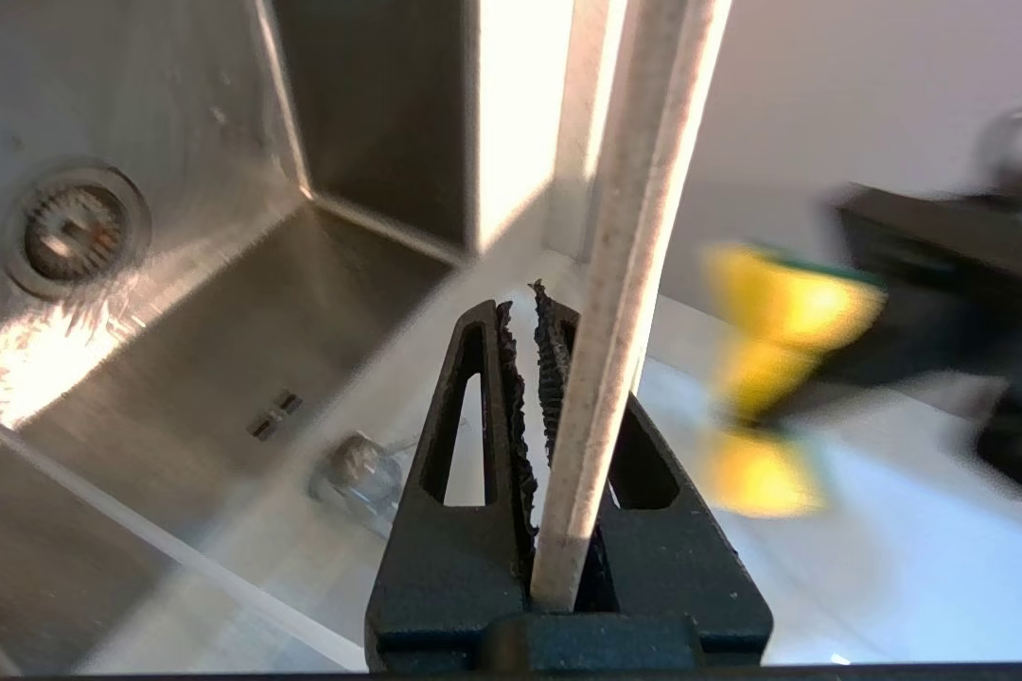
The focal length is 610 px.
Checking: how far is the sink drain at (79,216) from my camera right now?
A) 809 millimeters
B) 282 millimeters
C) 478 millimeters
C) 478 millimeters

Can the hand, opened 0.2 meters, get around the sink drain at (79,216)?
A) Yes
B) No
A) Yes

